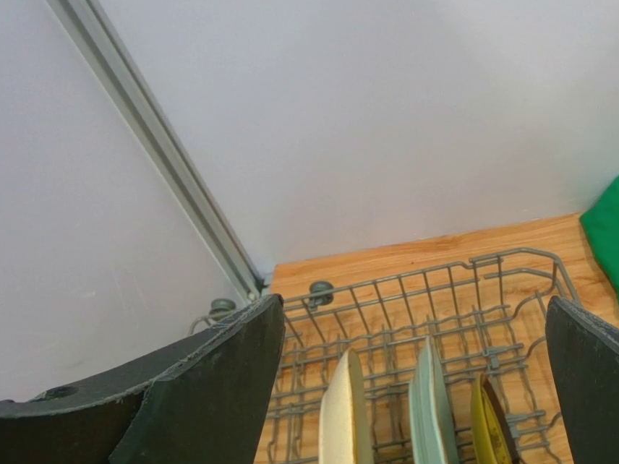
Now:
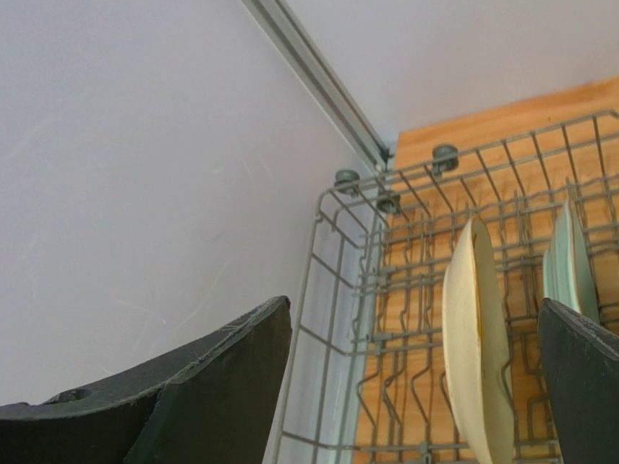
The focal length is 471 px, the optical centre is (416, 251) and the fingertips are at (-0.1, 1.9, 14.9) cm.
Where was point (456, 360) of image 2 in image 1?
out of view
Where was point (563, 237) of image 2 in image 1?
[425, 370]
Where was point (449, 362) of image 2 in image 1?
out of view
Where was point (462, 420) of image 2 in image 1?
out of view
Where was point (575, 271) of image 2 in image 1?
[435, 397]
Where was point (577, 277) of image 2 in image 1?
[437, 402]
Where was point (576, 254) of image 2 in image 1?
[436, 386]
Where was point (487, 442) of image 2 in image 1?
out of view
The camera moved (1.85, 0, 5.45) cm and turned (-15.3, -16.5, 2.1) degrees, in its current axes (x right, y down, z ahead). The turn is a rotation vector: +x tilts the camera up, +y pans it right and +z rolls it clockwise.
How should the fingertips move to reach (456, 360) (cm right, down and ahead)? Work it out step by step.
In image 1: out of view, so can't triangulate
Depth ≈ 29.8 cm
Right of the camera = (x − centre x) × depth ÷ focal length = (456 − 416) × 29.8 ÷ 471 = 2.5 cm
Down from the camera = (y − centre y) × depth ÷ focal length = (360 − 251) × 29.8 ÷ 471 = 6.9 cm
From the fingertips = (right, down, depth) − fingertips = (2.5, 6.9, 29.8) − (-0.1, 1.9, 14.9) = (2.6, 5.0, 14.9) cm
Between the fingers? no
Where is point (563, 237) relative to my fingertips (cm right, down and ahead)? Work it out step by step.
In image 1: (425, 370)
Lens distortion: small
Corrected for the turn = (425, 370) rotated by (15.3, 16.5, -2.1) degrees = (566, 241)
Disparity in y = 241 − 237 = 4 px, too small to triangulate
Depth ≈ 29.1 cm
Right of the camera = (x − centre x) × depth ÷ focal length = (563 − 416) × 29.1 ÷ 471 = 9.1 cm
Down from the camera = (y − centre y) × depth ÷ focal length = (237 − 251) × 29.1 ÷ 471 = -0.9 cm
From the fingertips = (right, down, depth) − fingertips = (9.1, -0.9, 29.1) − (-0.1, 1.9, 14.9) = (9.2, -2.8, 14.2) cm
Between the fingers? no
